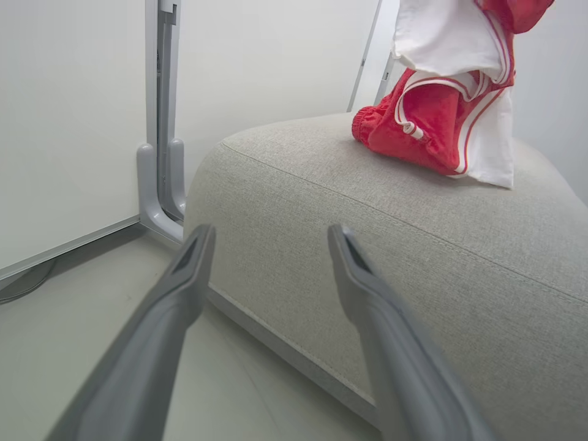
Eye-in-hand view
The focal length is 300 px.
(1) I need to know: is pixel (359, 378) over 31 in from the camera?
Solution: no
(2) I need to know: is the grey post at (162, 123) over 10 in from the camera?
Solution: yes
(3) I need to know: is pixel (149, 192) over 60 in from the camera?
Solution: no
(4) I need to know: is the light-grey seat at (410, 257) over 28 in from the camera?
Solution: no
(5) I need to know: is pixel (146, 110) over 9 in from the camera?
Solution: yes
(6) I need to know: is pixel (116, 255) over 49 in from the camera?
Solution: no
